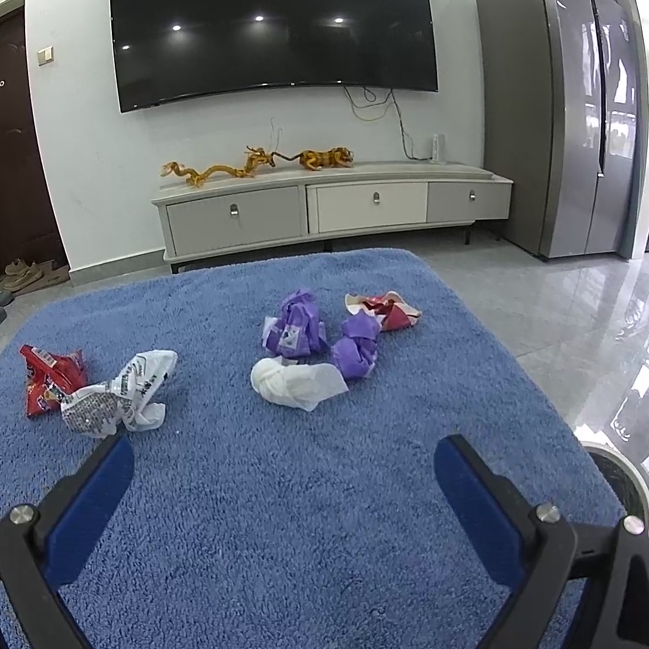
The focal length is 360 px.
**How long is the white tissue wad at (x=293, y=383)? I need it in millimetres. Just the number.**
75

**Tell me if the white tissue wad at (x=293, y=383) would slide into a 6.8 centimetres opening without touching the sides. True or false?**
True.

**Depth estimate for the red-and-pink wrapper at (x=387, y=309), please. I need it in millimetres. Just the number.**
326

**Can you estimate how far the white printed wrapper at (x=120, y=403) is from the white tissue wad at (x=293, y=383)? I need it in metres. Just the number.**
0.12

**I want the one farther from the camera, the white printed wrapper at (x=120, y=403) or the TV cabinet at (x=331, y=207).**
TV cabinet

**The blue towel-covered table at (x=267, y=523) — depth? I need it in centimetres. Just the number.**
19

